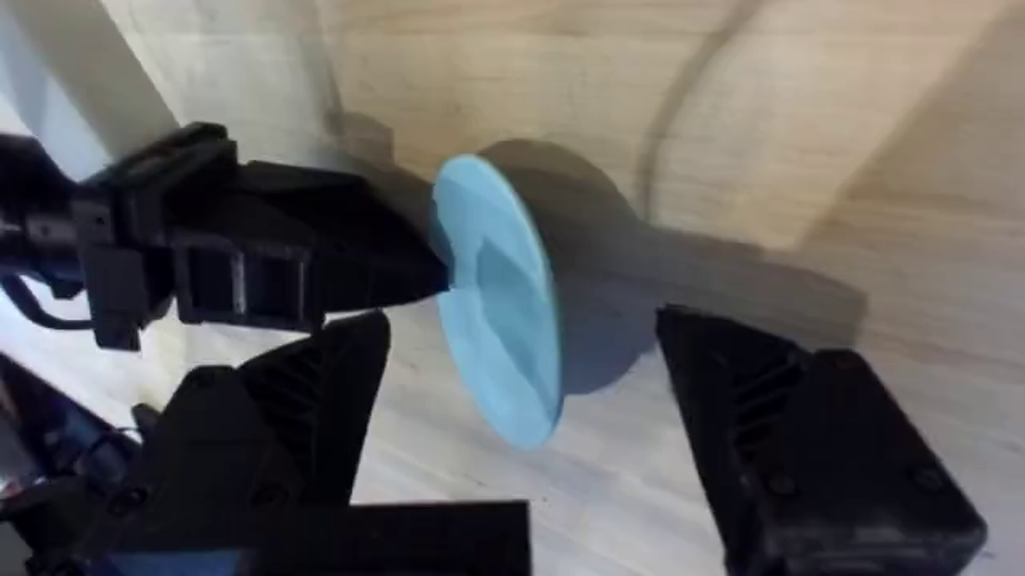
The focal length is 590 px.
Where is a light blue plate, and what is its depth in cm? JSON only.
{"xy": [500, 311], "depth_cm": 23.0}
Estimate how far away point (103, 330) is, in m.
0.210
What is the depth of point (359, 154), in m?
0.281
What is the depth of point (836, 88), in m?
0.166
